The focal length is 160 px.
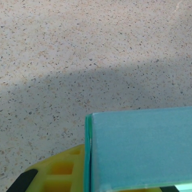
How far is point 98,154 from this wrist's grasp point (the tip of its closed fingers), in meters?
0.031

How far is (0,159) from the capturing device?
0.154m

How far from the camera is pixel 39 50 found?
8.41 inches

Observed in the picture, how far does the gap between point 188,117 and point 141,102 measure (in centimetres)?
13.3

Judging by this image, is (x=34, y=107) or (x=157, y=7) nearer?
(x=34, y=107)

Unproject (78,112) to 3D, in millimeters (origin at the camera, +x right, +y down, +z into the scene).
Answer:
(-21, 20, 191)

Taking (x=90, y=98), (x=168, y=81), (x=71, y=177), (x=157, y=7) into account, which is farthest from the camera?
(x=157, y=7)

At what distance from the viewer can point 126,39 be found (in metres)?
0.256

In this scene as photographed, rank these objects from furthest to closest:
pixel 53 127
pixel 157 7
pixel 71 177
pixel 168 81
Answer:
pixel 157 7
pixel 168 81
pixel 53 127
pixel 71 177

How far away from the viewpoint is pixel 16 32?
0.217m

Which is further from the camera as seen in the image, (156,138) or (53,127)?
(53,127)

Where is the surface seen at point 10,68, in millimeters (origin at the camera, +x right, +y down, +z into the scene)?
(-108, -34, 194)

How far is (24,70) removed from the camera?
7.74 inches

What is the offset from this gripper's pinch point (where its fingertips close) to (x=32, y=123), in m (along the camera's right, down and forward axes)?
(-0.071, -0.003, 0.081)

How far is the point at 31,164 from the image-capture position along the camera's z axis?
0.158m

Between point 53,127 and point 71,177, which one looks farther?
point 53,127

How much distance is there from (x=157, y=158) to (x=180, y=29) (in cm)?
30.7

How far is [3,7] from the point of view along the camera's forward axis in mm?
229

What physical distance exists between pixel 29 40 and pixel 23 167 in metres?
0.164

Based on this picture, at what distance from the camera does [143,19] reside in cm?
28.5

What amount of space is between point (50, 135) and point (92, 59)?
119 millimetres

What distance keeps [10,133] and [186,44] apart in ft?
1.014

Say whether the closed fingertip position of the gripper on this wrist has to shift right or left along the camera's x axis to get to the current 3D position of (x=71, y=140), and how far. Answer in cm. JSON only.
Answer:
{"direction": "left", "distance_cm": 2.6}

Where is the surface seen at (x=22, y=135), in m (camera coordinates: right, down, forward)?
(-0.081, 0.043, 0.167)

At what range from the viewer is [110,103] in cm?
20.4

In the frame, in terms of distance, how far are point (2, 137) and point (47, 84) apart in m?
0.078

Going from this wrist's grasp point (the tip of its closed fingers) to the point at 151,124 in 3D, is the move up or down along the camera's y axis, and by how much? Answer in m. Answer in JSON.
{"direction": "up", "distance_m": 0.020}
